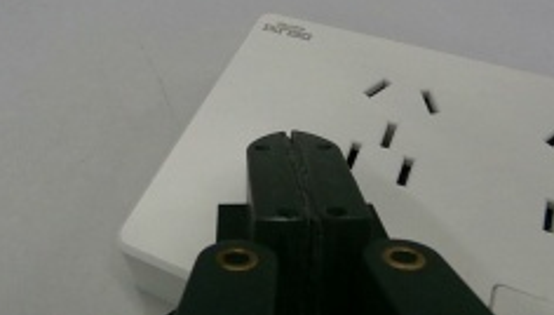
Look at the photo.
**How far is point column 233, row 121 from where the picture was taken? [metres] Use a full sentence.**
Point column 233, row 121 has a depth from the camera of 0.131 m.

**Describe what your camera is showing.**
My closed dark gripper is in front of a white power strip with black socket slots, which rests on a plain pale grey surface.

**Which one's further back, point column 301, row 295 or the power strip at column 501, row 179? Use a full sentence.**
Given point column 301, row 295 and the power strip at column 501, row 179, the farther one from the lens is the power strip at column 501, row 179.

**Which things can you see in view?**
A white power strip, a pale grey surface and my gripper.

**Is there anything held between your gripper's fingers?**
No, nothing; the fingers are closed together.

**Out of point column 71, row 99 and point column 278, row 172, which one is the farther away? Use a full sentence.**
Comparing point column 71, row 99 with point column 278, row 172, the object at greater depth is point column 71, row 99.

